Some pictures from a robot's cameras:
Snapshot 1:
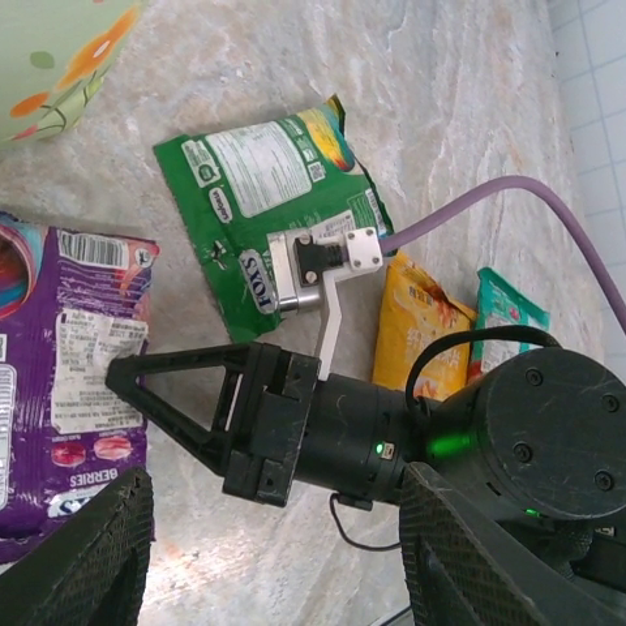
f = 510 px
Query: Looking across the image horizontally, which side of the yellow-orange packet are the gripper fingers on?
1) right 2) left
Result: 2
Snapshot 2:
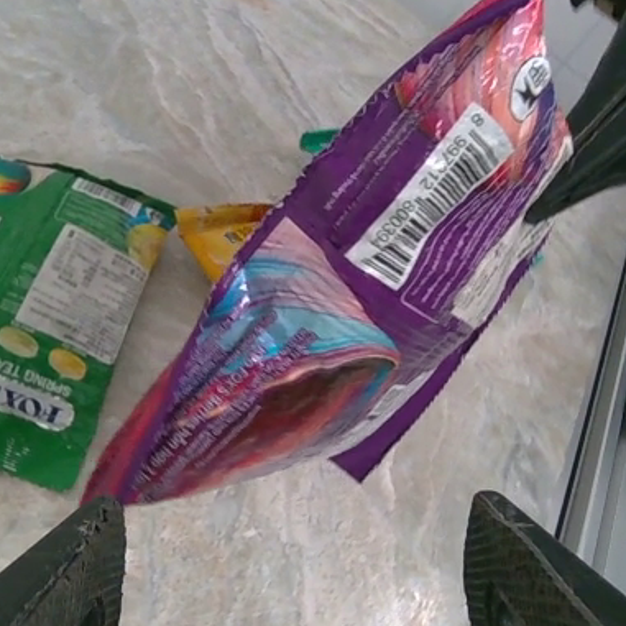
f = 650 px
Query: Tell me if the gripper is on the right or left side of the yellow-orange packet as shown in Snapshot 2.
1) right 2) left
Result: 1
